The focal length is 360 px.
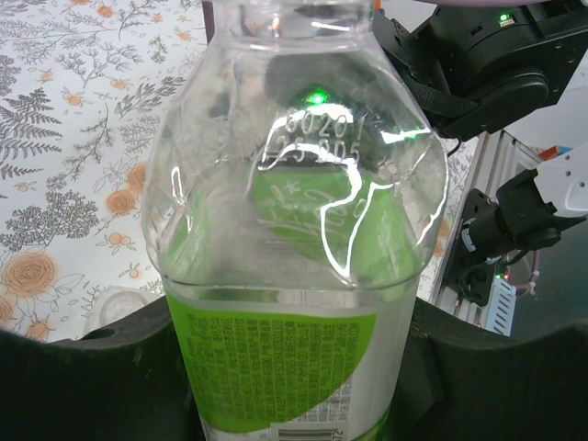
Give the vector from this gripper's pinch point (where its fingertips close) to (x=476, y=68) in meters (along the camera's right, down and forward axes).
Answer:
(0.102, -0.104, 0.049)

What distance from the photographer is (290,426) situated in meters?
0.07

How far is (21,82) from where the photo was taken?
405 millimetres

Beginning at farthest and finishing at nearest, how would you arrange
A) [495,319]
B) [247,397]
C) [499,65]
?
[495,319]
[499,65]
[247,397]

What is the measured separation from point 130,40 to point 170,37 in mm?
57

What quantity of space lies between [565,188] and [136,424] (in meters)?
0.47

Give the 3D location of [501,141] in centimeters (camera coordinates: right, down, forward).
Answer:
(41.2, -15.7, 69.8)

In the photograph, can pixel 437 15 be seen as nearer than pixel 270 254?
No

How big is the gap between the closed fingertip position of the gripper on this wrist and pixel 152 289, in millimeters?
254

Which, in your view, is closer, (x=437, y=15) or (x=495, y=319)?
(x=437, y=15)

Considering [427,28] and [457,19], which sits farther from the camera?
[427,28]

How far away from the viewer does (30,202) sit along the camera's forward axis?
353mm

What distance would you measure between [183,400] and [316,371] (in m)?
0.04

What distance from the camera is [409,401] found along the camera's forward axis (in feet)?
0.24

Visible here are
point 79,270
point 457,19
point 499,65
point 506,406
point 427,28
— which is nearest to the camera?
point 506,406

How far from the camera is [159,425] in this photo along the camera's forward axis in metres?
0.07

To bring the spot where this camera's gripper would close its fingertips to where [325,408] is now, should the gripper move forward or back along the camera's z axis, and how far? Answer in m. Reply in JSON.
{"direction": "back", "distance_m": 0.079}

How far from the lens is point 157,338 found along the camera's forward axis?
7.2 centimetres

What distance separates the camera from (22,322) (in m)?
0.31

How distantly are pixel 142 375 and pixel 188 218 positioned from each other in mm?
30

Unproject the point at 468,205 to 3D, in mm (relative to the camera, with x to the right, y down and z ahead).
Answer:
(283, -25, 569)

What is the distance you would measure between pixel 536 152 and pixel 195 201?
842 mm

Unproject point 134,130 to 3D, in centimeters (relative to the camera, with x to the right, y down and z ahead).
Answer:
(-18.7, -10.9, 42.9)

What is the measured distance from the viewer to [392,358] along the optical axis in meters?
0.07

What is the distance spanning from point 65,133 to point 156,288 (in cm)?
20.5

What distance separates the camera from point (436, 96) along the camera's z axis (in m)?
0.21

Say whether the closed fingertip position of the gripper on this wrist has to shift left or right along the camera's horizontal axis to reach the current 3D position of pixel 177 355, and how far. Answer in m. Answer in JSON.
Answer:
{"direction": "left", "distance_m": 0.027}
